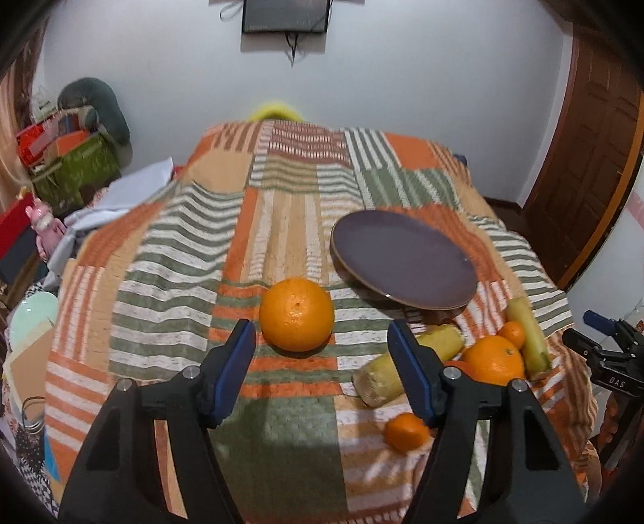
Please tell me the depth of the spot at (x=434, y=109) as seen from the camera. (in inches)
45.5 inches

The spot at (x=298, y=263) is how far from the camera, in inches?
10.8 inches

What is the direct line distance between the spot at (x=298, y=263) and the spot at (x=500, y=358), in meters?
0.229 meters

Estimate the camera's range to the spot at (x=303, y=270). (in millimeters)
265 millimeters

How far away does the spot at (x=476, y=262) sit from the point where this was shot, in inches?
12.1 inches

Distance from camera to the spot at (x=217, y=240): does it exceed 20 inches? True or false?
False

